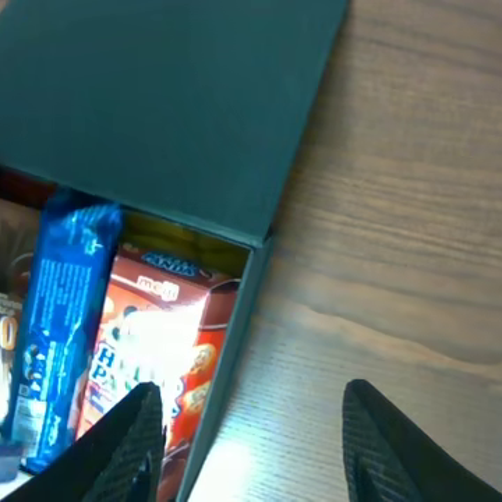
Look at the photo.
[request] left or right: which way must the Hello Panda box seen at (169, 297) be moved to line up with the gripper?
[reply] Right
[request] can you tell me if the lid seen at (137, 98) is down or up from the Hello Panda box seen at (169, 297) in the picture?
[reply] Up
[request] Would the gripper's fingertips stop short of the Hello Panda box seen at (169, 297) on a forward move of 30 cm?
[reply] No
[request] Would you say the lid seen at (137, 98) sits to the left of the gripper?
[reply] Yes
